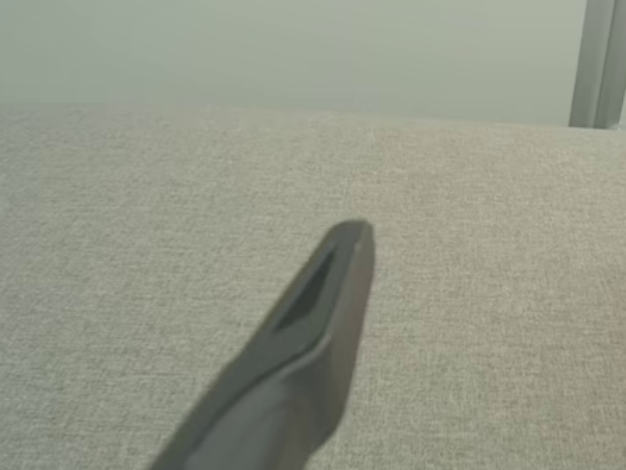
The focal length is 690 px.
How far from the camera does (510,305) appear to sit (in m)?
0.304

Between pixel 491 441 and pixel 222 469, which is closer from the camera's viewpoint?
pixel 222 469

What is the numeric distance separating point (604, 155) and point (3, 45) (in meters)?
0.721

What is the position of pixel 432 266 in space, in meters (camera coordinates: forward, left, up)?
(0.332, -0.059, -0.015)

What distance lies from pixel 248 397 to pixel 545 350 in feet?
0.762

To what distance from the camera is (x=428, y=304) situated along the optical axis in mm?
309

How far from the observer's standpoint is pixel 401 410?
262 mm

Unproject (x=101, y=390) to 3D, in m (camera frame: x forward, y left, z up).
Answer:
(0.286, 0.076, -0.058)

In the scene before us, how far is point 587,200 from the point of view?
14.93 inches

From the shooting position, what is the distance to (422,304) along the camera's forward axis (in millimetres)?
309

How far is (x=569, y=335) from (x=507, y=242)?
72 mm

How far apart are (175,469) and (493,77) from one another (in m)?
0.783

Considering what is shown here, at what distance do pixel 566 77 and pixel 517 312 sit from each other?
22.12 inches

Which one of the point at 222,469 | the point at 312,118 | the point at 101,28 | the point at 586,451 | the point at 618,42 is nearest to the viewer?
the point at 222,469

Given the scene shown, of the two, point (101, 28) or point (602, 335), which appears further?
point (101, 28)

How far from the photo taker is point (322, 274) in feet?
0.318

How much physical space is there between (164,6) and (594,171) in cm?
57.2

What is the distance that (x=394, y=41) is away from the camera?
787 mm

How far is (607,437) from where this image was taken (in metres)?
0.241

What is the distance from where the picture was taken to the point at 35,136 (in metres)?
0.494

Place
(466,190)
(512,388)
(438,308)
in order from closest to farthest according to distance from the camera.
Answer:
(512,388) < (438,308) < (466,190)

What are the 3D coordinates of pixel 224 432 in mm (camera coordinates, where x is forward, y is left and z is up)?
(70, 8, -19)

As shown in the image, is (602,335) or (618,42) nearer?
(602,335)
